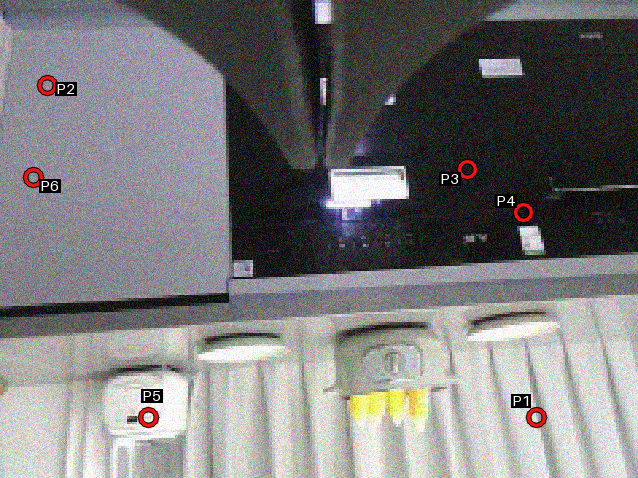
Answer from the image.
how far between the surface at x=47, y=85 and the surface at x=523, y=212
The 3D distance between the surface at x=47, y=85 and the surface at x=523, y=212 comes to 105.8 cm.

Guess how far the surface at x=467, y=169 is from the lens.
The range from the camera to the surface at x=467, y=169 is 107.8 cm.

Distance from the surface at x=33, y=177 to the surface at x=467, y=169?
Taking depth into account, the surface at x=467, y=169 and the surface at x=33, y=177 are 89.7 cm apart.

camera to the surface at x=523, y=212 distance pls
The picture puts the surface at x=523, y=212 at a depth of 104.7 cm.

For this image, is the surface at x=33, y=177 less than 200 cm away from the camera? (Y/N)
Y

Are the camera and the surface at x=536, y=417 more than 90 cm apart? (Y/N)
Y

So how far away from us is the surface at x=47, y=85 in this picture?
The surface at x=47, y=85 has a depth from the camera of 108.6 cm.

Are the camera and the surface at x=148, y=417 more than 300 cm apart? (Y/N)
N

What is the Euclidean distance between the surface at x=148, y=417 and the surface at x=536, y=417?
The distance of the surface at x=148, y=417 from the surface at x=536, y=417 is about 113.0 cm.

